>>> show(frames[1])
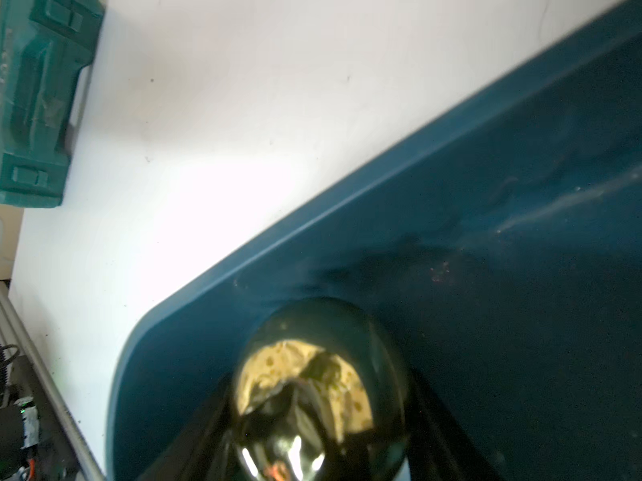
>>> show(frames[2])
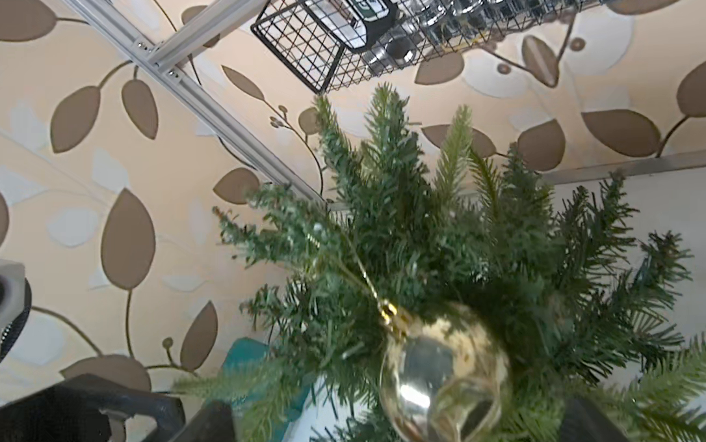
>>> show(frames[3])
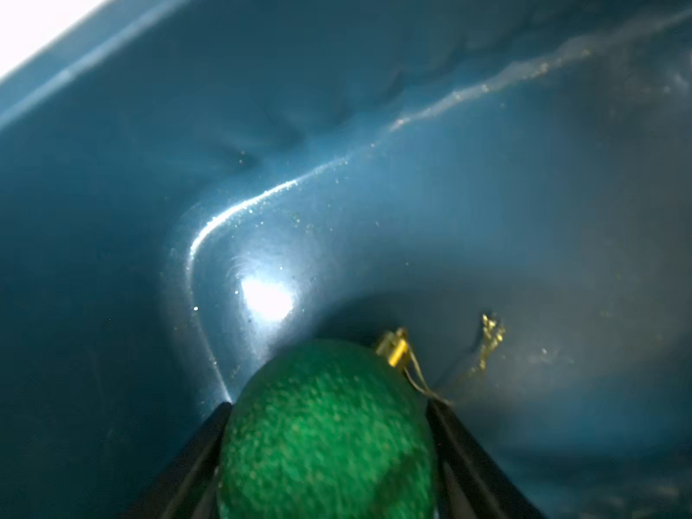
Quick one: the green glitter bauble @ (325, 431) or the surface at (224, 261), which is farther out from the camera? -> the surface at (224, 261)
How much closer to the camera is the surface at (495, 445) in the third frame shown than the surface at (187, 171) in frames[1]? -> 3.2 in
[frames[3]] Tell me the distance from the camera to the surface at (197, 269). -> 4.4 in
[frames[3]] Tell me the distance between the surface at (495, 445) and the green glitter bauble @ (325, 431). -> 3.2 in
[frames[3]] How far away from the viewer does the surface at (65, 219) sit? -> 2.7 in
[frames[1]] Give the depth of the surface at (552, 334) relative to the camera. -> 3.6 in
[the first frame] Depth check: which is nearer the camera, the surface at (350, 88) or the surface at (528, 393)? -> the surface at (528, 393)
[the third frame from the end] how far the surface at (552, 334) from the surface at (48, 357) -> 18.5 in
